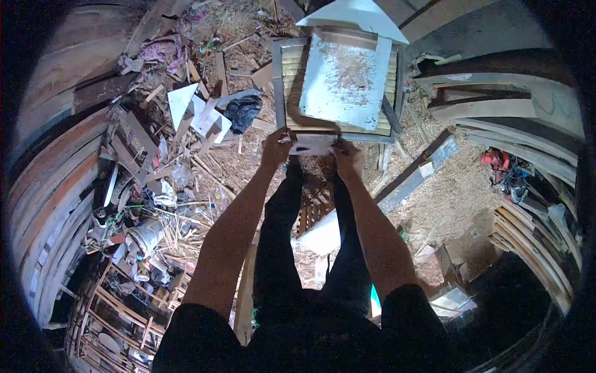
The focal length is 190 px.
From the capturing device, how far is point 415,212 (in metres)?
1.18

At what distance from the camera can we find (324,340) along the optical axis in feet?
1.70

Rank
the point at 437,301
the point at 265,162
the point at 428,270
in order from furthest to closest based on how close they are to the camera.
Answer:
the point at 428,270, the point at 437,301, the point at 265,162

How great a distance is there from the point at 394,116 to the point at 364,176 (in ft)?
1.89

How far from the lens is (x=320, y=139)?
539 millimetres

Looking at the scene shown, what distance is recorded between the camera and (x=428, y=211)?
1156mm

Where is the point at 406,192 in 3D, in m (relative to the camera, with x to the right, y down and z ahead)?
(0.647, 0.003, 1.047)

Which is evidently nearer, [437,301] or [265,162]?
[265,162]

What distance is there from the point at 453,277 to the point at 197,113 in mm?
2299

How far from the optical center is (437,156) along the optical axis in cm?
84.9

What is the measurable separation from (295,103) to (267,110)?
39.5cm

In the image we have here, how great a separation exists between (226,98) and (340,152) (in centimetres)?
70.3

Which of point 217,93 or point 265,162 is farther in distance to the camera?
point 217,93

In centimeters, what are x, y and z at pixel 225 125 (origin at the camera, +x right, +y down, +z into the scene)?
(-40.5, -35.8, 93.0)

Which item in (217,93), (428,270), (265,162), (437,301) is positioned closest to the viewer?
(265,162)

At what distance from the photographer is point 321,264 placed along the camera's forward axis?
1.52 m

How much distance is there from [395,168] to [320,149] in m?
0.65

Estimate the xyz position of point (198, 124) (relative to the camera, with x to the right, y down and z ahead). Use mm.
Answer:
(-574, -381, 906)

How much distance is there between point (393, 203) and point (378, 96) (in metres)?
0.80

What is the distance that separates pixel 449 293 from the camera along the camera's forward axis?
0.91 m

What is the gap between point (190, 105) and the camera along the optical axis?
85.0 cm

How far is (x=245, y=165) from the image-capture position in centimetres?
108.6
